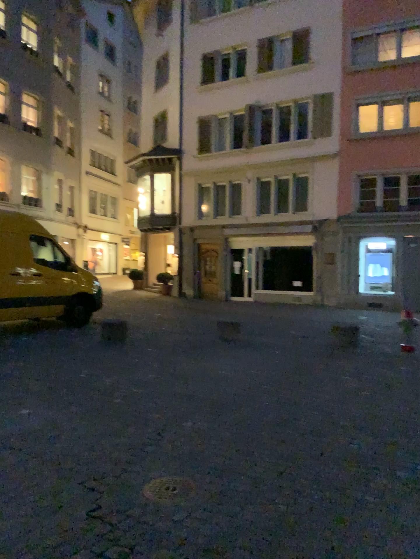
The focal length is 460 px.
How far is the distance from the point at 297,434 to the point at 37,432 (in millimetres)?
2079

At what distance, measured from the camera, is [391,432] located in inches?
150

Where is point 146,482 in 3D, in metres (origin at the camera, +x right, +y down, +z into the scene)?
(-0.38, 1.28, 2.84)

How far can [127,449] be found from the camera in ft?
11.0

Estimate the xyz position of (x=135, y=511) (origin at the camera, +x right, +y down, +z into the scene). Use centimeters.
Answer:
(-40, 129, 251)

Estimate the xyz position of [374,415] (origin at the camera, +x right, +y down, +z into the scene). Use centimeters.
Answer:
(152, 131, 428)

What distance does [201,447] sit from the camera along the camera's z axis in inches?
134

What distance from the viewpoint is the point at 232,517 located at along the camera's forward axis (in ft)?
8.08

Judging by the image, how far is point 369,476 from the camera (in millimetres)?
2963

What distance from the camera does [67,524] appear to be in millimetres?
2393

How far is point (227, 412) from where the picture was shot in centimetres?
427

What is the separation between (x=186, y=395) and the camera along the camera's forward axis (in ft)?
15.9

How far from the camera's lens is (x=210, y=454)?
3.29 metres

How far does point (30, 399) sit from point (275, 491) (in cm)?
277
